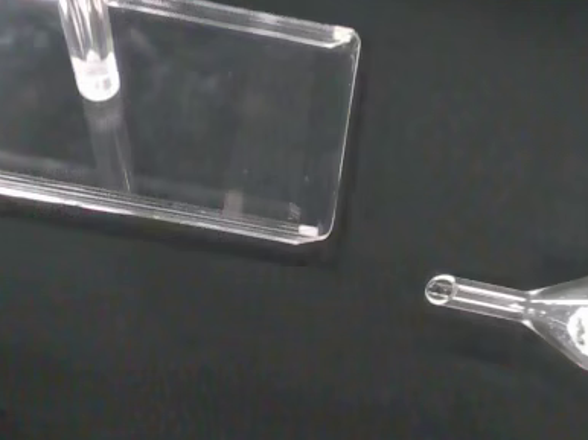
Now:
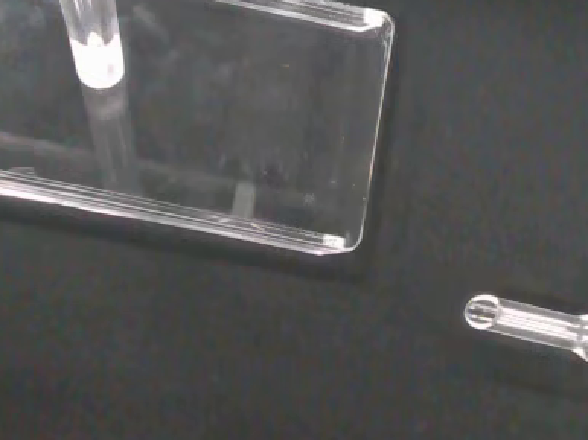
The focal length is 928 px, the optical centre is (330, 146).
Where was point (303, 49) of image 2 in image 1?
[280, 63]
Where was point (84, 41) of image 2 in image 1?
[83, 59]
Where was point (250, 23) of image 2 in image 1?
[232, 41]
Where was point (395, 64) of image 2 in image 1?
[362, 75]
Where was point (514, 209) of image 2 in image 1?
[470, 200]
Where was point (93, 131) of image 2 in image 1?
[92, 138]
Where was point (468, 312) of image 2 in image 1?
[428, 290]
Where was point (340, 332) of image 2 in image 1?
[315, 311]
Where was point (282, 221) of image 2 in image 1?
[262, 214]
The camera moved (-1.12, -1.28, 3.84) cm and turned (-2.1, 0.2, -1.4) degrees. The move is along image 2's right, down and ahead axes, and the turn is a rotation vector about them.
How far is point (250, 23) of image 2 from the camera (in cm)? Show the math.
Same point in image 1: (232, 41)
Lens distortion: small
Without the rotation = (232, 41) rotated by (2.1, -0.2, 1.4) degrees = (231, 4)
Parallax in x = 231 - 250 = -19 px
Pixels from centre = 231 - 330 = -99 px
Depth = (focal length * move right - pixels from centre * move ahead) / parallax = (928 * (-1.12) - (-99) * 3.84) / (-19) = (-1039.36 - (-380.16)) / (-19) = -659.2 / (-19) = 34.7 cm
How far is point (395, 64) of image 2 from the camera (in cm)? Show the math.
Same point in image 1: (362, 75)
Lens distortion: small
Without the rotation = (362, 75) rotated by (2.1, -0.2, 1.4) degrees = (361, 41)
Parallax in x = 361 - 395 = -34 px
Pixels from centre = 361 - 330 = 31 px
Depth = (focal length * move right - pixels from centre * move ahead) / parallax = (928 * (-1.12) - 31 * 3.84) / (-34) = (-1039.36 - 119.04) / (-34) = -1158.4 / (-34) = 34.1 cm
